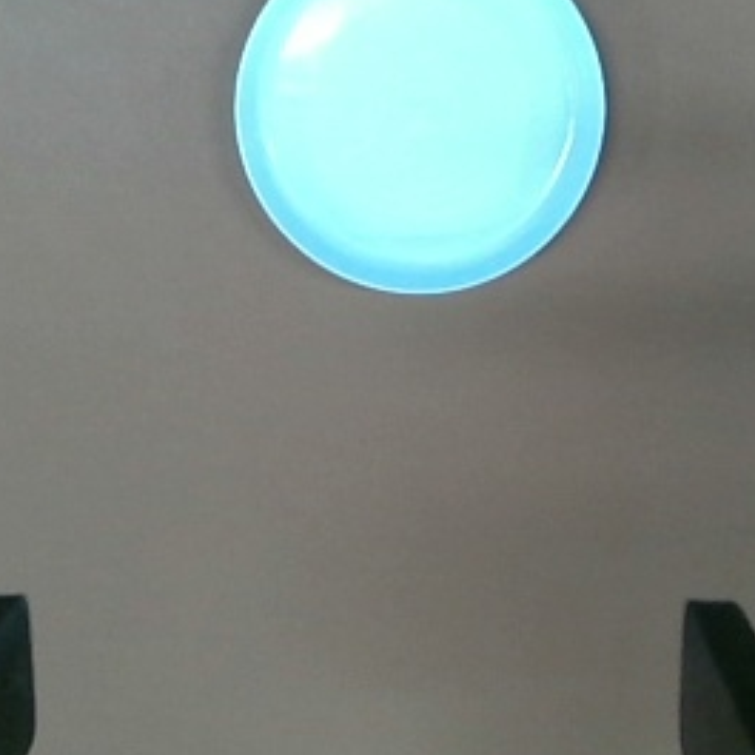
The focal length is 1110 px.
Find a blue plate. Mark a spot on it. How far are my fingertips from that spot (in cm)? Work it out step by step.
Where the fingertips would meet: at (355, 663), depth ≈ 16.4 cm
Blue plate: at (420, 106), depth ≈ 56.7 cm
Forward = object depth − fingertip depth = 56.7 − 16.4 = 40.3 cm
Right of the fingertips ≈ 0.8 cm
Down from the fingertips ≈ -13.3 cm
Distance = √(forward² + right² + down²) = √(40.3² + 0.8² + (-13.3)²) = 42.4 cm
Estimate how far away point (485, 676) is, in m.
0.62
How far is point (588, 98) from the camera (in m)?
0.56
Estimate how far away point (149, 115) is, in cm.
57.5
